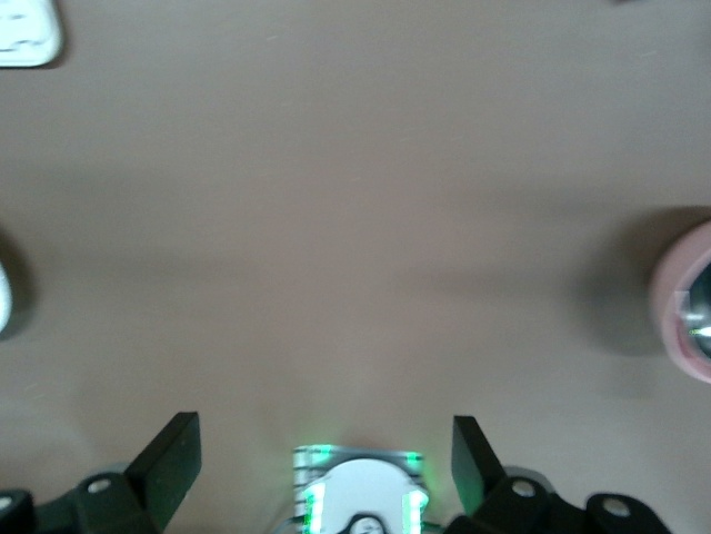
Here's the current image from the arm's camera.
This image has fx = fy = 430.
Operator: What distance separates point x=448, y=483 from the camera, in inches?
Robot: 26.3 in
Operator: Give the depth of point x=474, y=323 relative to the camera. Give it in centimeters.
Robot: 54.9 cm
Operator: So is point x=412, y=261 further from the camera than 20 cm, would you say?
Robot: Yes
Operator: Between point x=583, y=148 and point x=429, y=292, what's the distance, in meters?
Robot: 0.232 m
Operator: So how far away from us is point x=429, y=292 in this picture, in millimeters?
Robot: 534 mm
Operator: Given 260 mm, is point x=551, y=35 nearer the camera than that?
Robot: No
